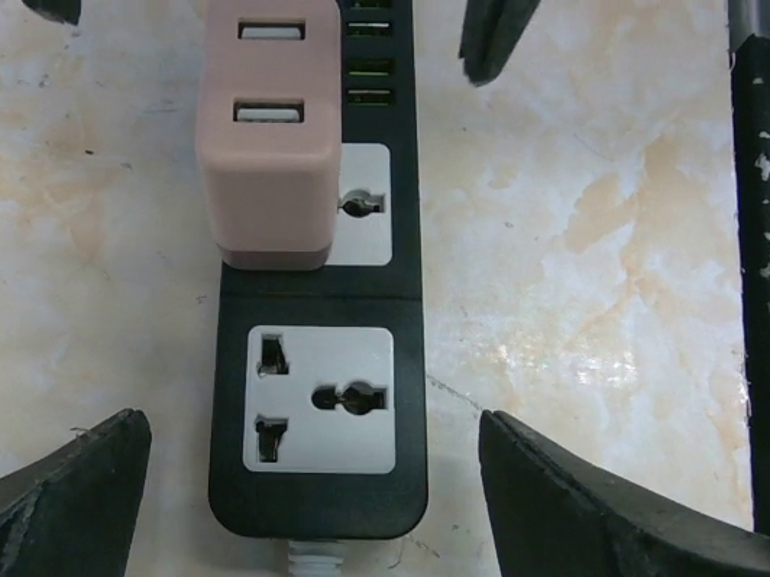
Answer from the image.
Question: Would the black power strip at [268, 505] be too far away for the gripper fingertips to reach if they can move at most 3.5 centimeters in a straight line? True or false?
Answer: False.

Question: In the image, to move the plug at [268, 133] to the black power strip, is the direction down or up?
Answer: Down.

